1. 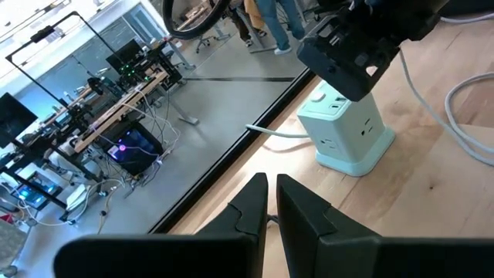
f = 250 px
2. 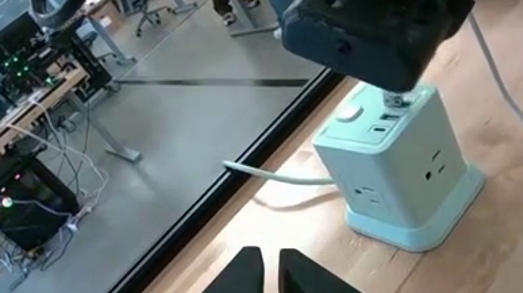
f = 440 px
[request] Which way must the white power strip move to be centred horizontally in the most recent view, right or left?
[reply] Left.
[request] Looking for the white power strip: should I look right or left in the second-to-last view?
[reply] Right.
